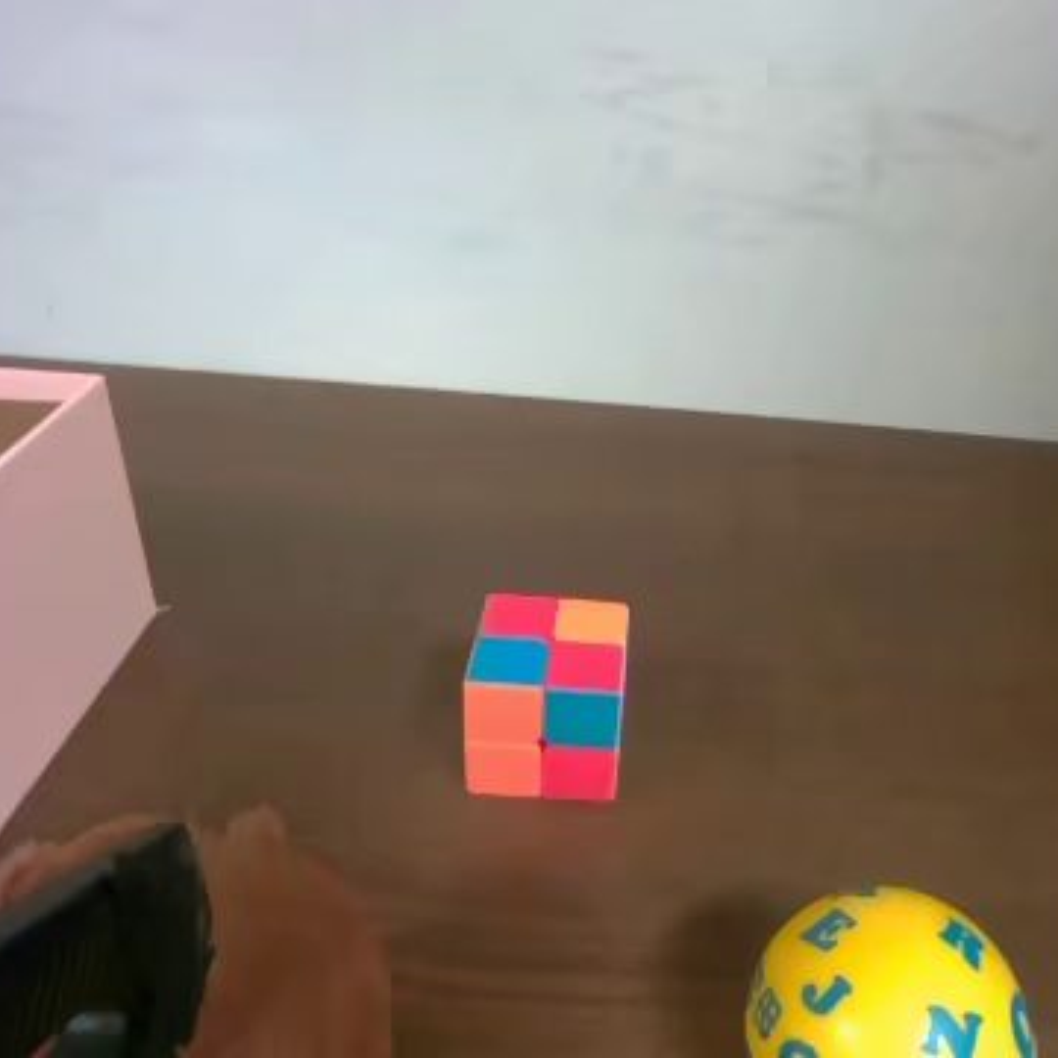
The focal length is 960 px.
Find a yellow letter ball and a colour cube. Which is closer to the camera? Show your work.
Yellow letter ball: pixel (886, 974), depth ≈ 20.7 cm
Colour cube: pixel (545, 680), depth ≈ 30.5 cm
Depths: 20.7 < 30.5
Answer: yellow letter ball
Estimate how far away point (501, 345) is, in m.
0.608
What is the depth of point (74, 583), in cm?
32.6
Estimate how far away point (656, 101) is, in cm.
53.5
